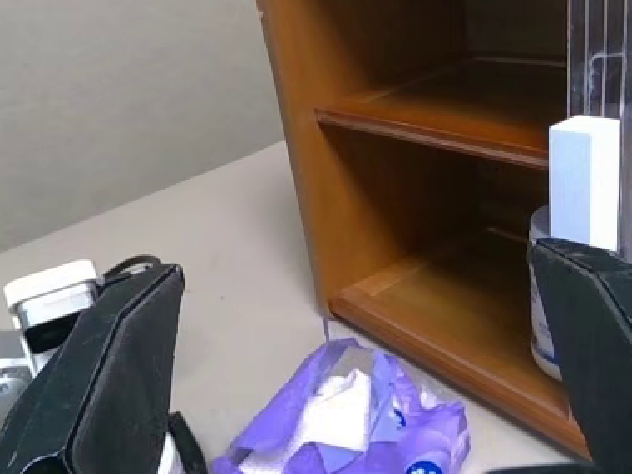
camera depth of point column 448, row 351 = 0.396 meters.
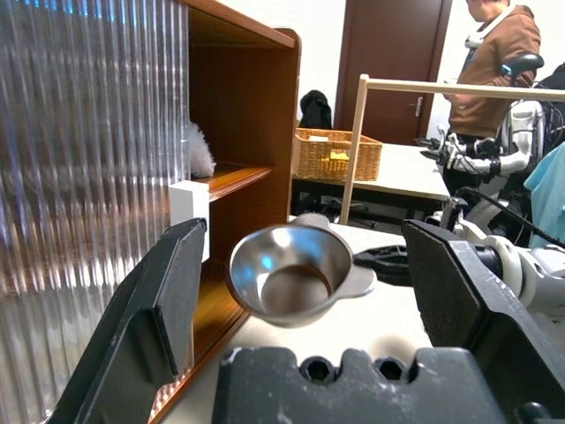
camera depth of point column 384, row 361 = 0.062 meters.
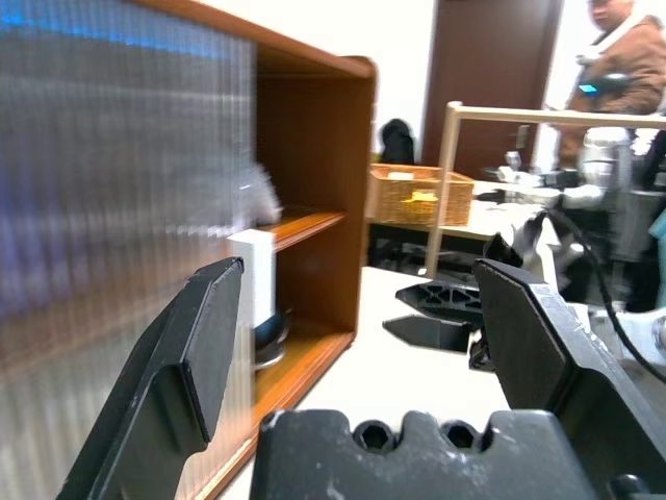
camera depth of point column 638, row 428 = 0.062 meters.
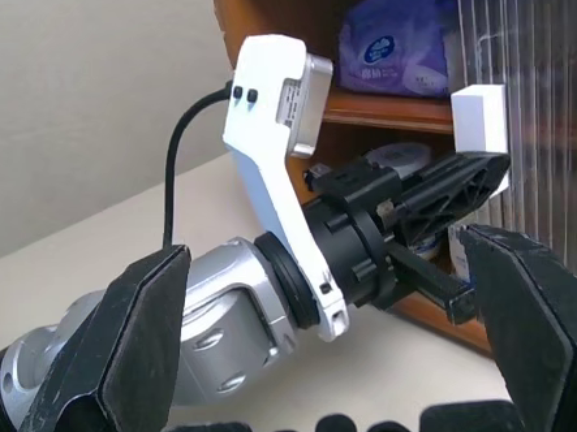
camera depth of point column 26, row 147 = 0.747 meters.
